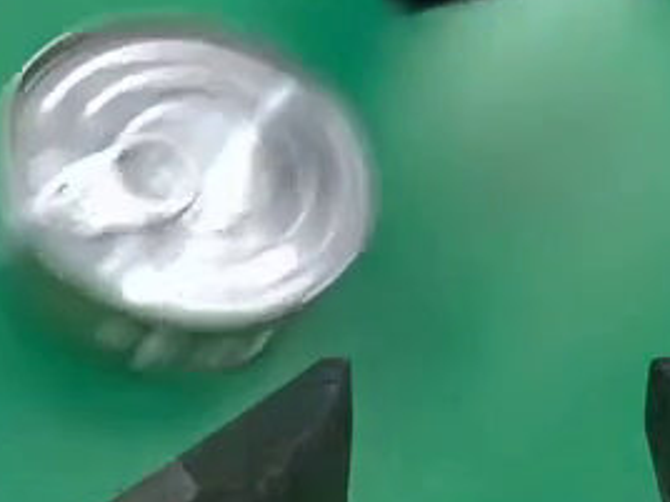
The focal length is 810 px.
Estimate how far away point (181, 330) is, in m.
0.17
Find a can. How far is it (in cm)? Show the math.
Pixel: (178, 191)
Edge pixels: (27, 63), (316, 298)
Span in pixels = √((316 − 27)² + (298 − 63)²) = 372 px
Real span ≈ 8.3 cm
Depth = focal length × real span / span in pixels = 810 × 8.3 / 372 = 18.1 cm
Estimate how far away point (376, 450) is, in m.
0.20
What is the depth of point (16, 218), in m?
0.16
